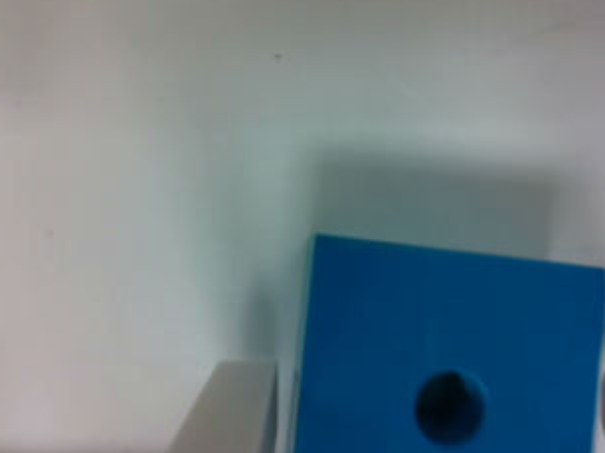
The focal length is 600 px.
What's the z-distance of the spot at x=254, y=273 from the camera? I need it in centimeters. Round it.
Approximately 16 cm

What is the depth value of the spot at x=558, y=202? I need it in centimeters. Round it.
Approximately 17 cm

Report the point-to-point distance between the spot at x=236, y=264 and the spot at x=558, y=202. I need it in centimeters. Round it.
Approximately 9 cm

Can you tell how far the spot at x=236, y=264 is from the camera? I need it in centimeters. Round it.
Approximately 16 cm

